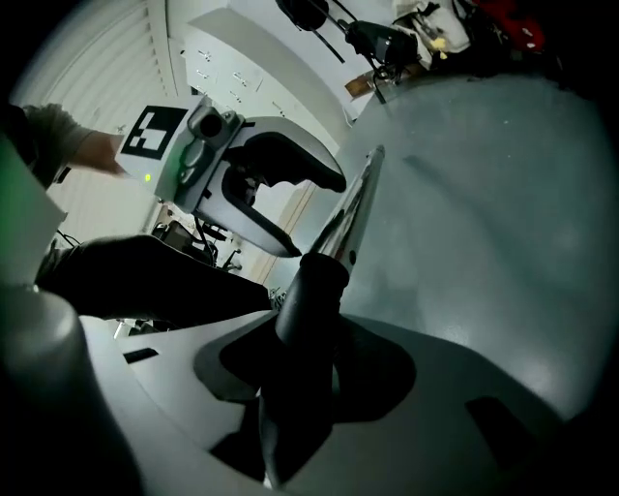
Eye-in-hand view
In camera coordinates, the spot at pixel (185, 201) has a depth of 0.104 m.
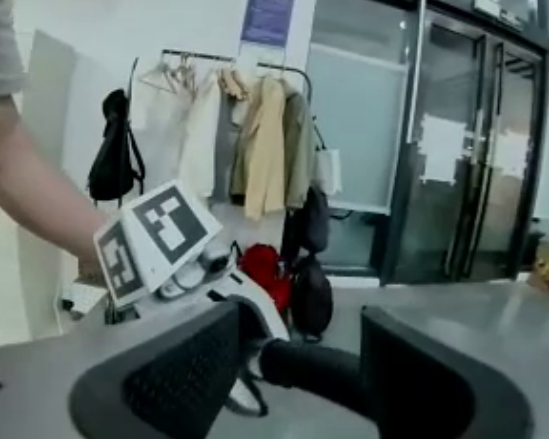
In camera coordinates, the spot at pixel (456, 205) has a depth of 2.353 m.
